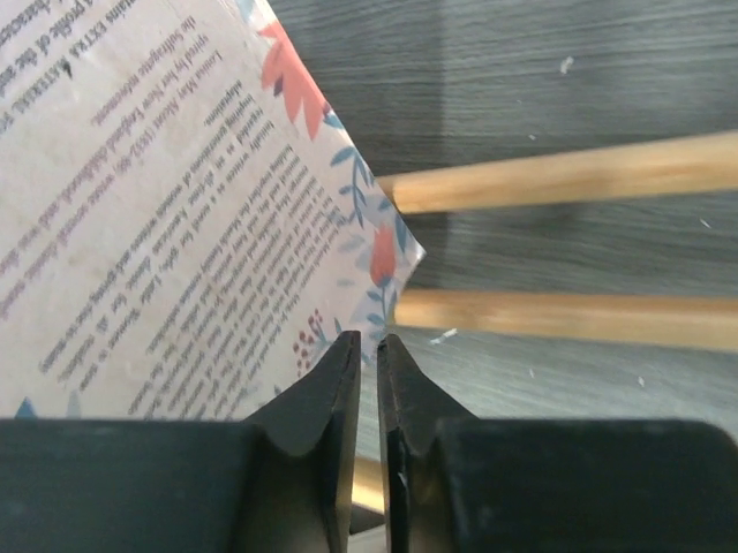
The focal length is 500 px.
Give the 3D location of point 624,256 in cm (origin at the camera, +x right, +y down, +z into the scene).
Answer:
(9.5, -0.7, 18.2)

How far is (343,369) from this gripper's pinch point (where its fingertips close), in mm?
38

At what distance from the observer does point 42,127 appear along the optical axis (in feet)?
0.322

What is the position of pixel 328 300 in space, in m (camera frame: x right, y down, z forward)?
(-0.014, 0.008, 0.167)

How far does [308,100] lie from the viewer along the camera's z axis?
147mm

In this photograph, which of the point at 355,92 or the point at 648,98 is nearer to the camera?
the point at 648,98

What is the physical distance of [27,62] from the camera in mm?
95

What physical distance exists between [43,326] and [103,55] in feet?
0.188

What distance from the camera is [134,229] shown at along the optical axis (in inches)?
4.51

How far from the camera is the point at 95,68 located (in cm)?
10.4

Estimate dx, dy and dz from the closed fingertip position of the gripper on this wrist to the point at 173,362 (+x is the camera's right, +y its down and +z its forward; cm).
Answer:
(-4.8, 0.2, -2.5)

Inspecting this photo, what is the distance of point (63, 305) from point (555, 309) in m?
0.137

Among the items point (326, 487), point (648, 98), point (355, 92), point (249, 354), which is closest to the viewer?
point (326, 487)

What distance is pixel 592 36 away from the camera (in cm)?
17.7

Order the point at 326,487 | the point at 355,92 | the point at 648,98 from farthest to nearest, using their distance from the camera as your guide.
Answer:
the point at 355,92
the point at 648,98
the point at 326,487

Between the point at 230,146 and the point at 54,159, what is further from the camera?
the point at 230,146

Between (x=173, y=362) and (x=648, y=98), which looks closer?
(x=173, y=362)

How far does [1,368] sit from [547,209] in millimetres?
179

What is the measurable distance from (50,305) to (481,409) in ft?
0.598

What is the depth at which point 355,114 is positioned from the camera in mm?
242

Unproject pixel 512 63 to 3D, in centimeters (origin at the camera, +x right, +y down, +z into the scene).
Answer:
(5.6, -8.3, 19.4)

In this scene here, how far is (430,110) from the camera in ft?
0.717

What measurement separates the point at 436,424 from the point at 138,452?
55 mm

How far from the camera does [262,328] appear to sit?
0.146 metres

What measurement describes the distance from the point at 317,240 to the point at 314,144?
0.097 ft

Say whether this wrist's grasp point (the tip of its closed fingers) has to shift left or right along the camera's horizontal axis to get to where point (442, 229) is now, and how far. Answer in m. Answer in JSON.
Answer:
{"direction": "right", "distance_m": 0.034}

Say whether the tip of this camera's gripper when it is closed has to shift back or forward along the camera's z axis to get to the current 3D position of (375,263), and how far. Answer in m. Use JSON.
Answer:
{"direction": "forward", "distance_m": 0.035}
